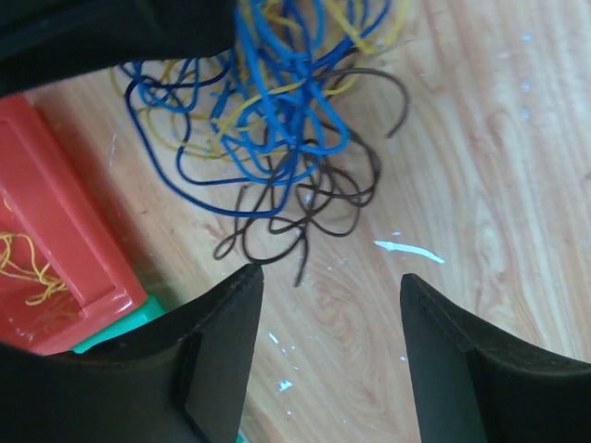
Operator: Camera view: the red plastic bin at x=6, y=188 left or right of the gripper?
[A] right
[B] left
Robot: B
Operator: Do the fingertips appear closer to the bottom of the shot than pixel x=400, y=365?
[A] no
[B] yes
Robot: A
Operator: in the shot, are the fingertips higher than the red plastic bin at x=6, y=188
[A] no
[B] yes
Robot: A
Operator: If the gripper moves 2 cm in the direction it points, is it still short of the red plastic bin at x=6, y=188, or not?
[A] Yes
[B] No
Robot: A
